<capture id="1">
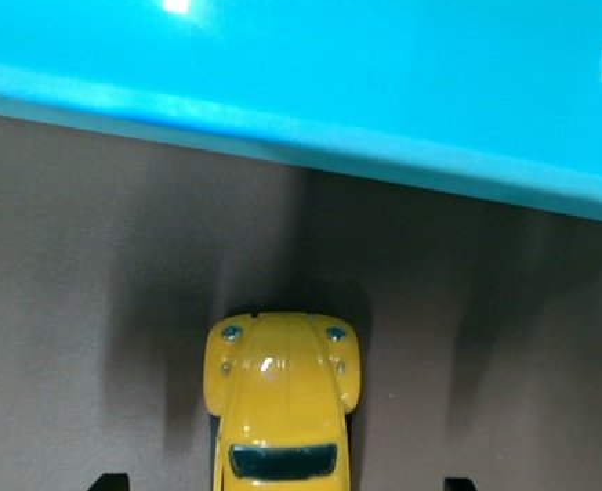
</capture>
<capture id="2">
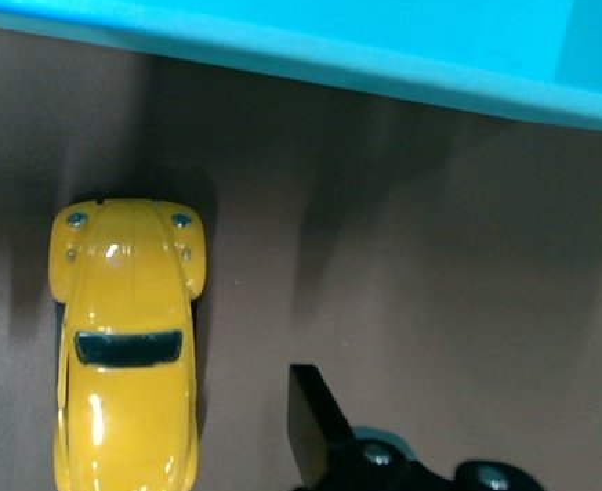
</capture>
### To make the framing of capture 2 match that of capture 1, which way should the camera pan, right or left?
left

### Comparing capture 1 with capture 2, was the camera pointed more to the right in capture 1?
no

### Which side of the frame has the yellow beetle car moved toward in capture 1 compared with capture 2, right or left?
right

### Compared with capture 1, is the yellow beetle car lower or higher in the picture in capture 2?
higher

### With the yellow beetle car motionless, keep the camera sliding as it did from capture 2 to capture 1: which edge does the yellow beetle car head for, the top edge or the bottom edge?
the bottom edge

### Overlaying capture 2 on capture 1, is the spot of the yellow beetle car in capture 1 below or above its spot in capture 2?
below

